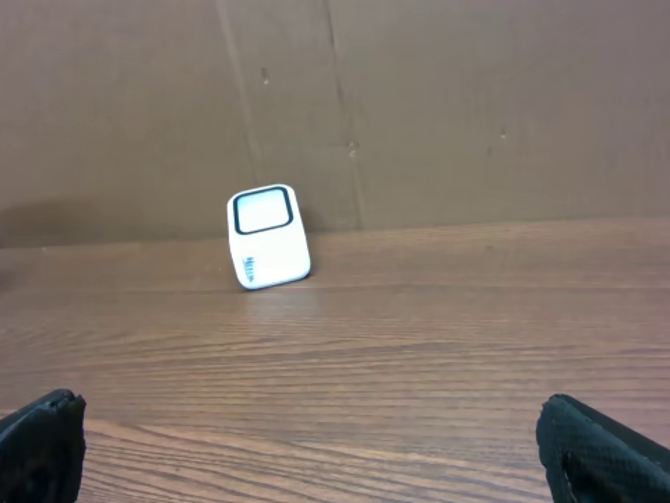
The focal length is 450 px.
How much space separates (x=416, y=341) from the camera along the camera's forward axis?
0.409m

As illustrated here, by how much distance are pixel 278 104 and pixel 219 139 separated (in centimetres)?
10.9

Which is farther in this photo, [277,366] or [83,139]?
[83,139]

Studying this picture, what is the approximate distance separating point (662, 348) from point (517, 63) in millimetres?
329

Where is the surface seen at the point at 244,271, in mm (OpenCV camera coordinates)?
(-107, 24, 533)

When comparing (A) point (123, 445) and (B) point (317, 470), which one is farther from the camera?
(A) point (123, 445)

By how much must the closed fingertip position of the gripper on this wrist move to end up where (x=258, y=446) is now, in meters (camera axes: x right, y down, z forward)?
(-0.053, 0.108, 0.235)

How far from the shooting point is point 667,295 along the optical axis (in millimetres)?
409

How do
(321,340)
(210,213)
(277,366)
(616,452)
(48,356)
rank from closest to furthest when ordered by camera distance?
(616,452), (277,366), (321,340), (48,356), (210,213)

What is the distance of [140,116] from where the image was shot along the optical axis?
67.4 centimetres

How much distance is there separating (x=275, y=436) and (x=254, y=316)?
0.573 ft

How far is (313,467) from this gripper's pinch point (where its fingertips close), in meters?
0.238

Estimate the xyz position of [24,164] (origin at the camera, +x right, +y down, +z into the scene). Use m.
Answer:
(-0.555, -0.156, 0.786)

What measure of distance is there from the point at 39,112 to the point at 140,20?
265 millimetres

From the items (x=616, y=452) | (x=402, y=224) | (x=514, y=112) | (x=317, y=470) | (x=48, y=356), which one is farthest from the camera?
(x=402, y=224)

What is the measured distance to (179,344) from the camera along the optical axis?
467 mm

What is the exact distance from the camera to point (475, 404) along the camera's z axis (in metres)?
0.332

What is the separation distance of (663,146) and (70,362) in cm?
68.7

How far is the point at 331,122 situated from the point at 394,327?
0.985ft

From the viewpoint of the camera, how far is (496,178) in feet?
1.880

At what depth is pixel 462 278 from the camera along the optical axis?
490mm

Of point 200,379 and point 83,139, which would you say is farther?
point 83,139

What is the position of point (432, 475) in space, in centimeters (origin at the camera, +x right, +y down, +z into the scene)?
(6.1, 14.1, 28.6)

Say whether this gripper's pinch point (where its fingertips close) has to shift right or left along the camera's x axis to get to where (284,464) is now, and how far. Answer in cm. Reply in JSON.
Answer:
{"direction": "left", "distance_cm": 3.2}

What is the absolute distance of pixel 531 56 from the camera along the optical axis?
503 millimetres

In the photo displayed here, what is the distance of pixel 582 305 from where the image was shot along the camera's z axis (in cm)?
41.6

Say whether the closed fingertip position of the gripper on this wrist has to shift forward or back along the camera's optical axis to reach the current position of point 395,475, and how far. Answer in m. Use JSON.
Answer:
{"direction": "forward", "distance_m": 0.195}
